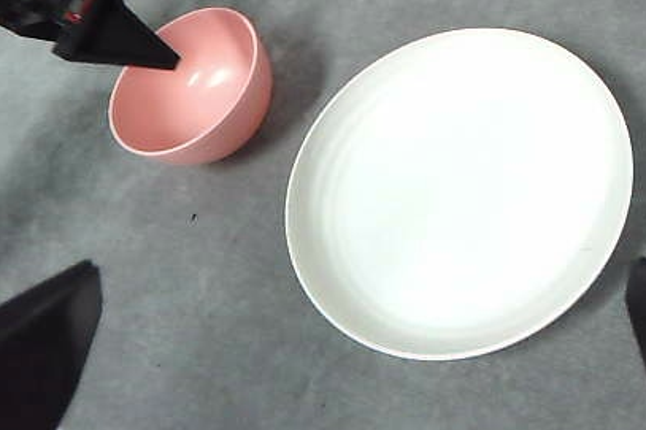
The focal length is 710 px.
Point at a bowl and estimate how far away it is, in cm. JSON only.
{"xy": [200, 89], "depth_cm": 54.3}
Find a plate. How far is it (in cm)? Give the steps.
Location: (462, 192)
Edges: (288, 194), (632, 194)
Apparent size = 632 − 288 = 344 px
Actual size ≈ 19.8 cm
Depth = focal length × actual size / apparent size = 710 × 19.8 / 344 = 40.9 cm
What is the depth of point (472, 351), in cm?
34.4
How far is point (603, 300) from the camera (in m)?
0.356
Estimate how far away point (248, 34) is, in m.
0.495
